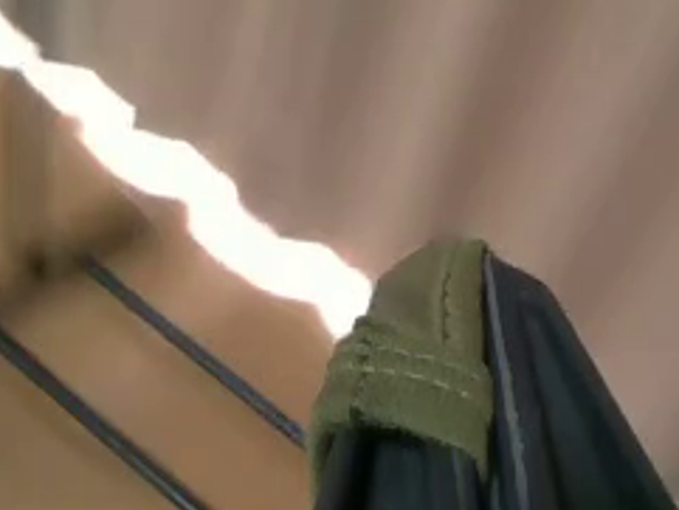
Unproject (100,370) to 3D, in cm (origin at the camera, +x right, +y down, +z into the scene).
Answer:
(-26.0, 12.8, 100.8)

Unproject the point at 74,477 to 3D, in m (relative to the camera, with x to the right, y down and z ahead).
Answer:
(-0.266, 0.226, 0.920)

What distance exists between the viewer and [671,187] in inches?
34.36

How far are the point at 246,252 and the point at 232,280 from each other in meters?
0.056

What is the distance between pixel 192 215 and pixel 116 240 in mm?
106

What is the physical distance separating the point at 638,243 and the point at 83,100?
29.92 inches

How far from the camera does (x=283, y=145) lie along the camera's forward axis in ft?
3.713

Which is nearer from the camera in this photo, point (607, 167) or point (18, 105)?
point (607, 167)

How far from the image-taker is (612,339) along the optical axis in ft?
3.345

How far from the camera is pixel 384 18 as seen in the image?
952 mm

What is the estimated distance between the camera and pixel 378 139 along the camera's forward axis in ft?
3.449

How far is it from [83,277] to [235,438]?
277mm

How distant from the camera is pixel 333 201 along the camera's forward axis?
3.745 ft

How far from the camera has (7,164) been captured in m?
1.178

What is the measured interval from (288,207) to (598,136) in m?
0.433

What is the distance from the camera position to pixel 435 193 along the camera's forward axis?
40.78 inches

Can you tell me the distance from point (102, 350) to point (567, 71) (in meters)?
0.578

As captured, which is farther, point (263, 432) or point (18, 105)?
point (18, 105)

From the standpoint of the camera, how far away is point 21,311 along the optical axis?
41.04 inches

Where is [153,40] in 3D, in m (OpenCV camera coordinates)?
(-0.224, -0.259, 1.148)
